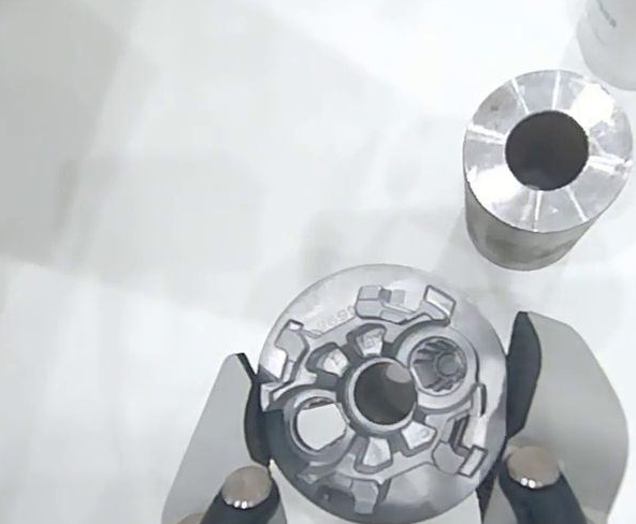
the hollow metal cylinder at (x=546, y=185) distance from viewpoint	116 millimeters
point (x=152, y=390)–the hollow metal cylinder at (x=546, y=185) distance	158 millimeters
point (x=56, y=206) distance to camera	224 millimeters
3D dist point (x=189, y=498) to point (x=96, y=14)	204 millimeters
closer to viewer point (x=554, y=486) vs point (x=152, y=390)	point (x=554, y=486)
